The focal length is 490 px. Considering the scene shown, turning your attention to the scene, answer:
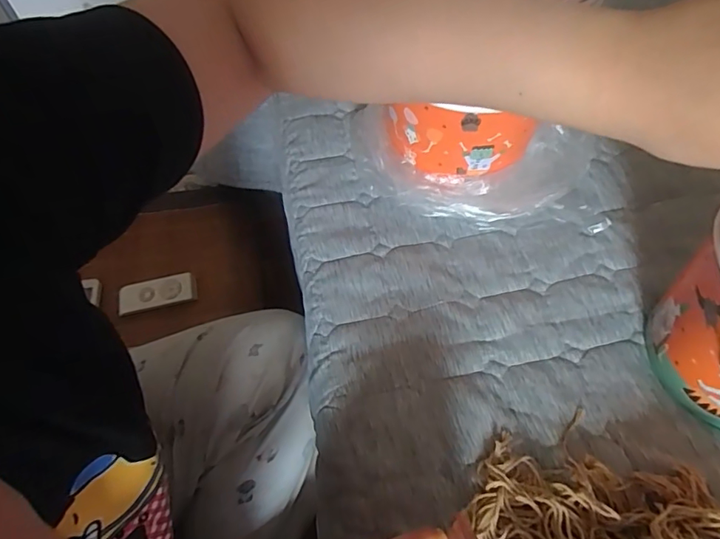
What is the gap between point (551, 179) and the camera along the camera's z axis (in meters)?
0.47

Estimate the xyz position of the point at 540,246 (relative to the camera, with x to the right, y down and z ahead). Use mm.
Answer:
(167, -21, 459)

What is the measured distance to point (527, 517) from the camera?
13.13 inches

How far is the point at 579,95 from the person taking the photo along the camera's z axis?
0.23 metres

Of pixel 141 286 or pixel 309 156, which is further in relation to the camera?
pixel 141 286

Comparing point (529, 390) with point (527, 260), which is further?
point (527, 260)

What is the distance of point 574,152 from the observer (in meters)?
0.46

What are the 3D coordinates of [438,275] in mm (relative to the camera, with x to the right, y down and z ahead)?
(70, 5, 442)

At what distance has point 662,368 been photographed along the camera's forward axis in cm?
39.3

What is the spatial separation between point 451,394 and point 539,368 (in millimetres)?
77

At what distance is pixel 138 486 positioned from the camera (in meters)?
0.33

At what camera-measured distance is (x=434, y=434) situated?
0.37 m

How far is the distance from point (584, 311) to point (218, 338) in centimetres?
40.4

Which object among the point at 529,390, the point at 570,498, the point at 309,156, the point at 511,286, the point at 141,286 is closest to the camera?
the point at 570,498

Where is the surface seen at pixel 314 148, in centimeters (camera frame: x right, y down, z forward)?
(-4.8, -12.9, 52.7)

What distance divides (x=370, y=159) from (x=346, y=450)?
0.27 meters

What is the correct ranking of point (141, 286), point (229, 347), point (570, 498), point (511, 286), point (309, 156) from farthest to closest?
point (141, 286), point (229, 347), point (309, 156), point (511, 286), point (570, 498)

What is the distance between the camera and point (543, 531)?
12.80 inches

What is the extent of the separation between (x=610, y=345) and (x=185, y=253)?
0.69 meters

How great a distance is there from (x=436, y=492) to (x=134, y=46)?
1.125 ft

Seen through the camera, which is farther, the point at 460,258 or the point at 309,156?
the point at 309,156

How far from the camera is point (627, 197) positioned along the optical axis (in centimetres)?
48.2

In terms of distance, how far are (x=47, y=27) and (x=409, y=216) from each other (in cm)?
31.1
